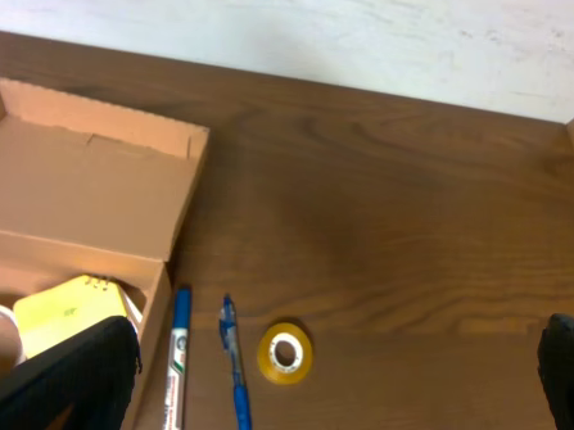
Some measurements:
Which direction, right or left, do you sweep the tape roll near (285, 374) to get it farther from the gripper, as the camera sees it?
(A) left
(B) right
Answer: A
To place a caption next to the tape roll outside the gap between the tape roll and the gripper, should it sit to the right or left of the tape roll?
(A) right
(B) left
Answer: B
